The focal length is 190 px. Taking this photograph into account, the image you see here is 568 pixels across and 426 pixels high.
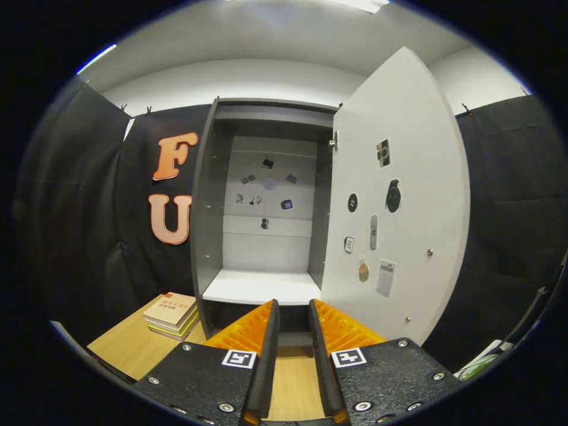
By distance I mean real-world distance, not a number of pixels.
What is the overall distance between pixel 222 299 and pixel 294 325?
31.8 cm

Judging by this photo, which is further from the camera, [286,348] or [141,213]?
[141,213]

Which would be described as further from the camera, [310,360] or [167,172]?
[167,172]

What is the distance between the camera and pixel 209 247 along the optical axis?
53.7cm

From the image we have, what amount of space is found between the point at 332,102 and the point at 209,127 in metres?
0.92

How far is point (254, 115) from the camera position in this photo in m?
0.47

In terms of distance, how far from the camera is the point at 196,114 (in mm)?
816

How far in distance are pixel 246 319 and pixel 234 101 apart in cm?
55.2

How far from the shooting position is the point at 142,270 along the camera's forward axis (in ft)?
2.49

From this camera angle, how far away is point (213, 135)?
47.6 cm

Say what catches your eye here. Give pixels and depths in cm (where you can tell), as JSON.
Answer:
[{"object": "low wooden table", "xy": [124, 349]}, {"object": "light wooden floor board", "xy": [293, 385]}, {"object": "tan cover", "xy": [171, 313], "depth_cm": 52.9}, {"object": "tall shoe cabinet", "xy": [266, 201], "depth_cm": 72.5}, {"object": "white shelf", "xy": [260, 288], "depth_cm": 52.6}]

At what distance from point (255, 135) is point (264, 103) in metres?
0.23

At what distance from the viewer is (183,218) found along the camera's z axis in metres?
0.79

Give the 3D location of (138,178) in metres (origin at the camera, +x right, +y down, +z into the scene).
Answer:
(-0.745, -0.211, 0.775)

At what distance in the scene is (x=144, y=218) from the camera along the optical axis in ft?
2.55

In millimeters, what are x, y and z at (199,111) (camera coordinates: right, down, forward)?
(-448, -613, 818)

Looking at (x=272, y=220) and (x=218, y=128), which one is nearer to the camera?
(x=218, y=128)

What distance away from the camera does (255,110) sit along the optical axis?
1.526ft
